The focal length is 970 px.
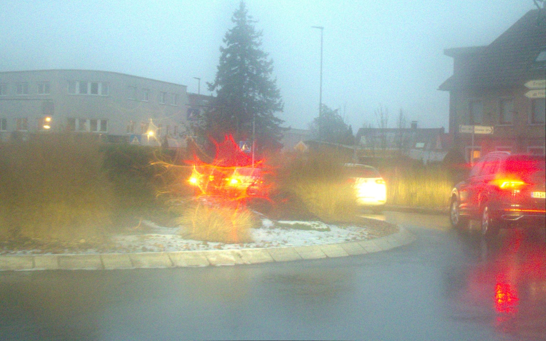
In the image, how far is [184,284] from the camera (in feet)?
39.4

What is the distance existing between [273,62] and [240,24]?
4.59 meters

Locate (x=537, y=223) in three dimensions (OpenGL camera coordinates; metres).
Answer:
(4.76, -1.00, -17.38)

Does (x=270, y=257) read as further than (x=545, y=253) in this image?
No

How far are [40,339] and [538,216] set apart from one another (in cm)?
928

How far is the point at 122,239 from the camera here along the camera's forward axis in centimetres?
1285

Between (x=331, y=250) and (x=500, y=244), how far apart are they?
5.34 meters

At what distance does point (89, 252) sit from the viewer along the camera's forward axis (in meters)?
11.9

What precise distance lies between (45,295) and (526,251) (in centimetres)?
905

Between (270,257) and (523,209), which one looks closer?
(270,257)

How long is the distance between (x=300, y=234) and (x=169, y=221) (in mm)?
1975

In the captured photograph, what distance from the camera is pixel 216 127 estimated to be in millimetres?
23809

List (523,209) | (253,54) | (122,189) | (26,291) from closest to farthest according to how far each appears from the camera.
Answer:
(26,291) → (122,189) → (523,209) → (253,54)

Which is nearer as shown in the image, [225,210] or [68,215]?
[68,215]

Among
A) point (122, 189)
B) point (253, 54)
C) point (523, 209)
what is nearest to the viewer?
point (122, 189)

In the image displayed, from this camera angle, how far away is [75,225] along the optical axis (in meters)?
12.5

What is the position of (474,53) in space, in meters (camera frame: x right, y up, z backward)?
(13.75, 7.60, -65.81)

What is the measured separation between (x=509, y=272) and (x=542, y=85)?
39.9 ft

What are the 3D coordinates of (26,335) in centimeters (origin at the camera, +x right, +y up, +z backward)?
(-308, -211, -1228)

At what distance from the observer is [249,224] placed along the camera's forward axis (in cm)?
1350

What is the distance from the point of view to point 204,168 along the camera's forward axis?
78.2ft

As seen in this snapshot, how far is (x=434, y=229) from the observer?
107 ft

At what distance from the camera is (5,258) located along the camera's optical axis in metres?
11.2
